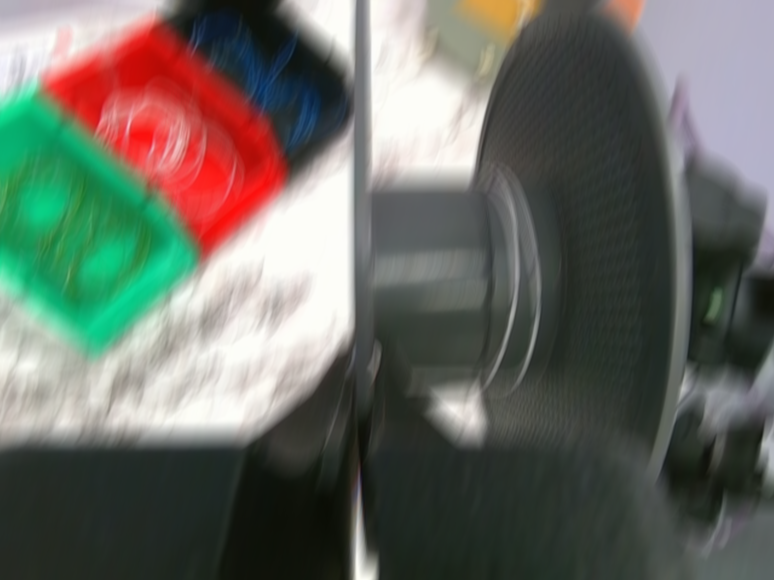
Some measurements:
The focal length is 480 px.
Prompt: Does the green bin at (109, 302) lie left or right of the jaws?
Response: left

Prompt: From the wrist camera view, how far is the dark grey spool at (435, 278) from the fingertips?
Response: 3.2cm

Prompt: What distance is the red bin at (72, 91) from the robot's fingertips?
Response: 41.5cm

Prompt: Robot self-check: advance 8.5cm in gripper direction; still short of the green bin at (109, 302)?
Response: yes

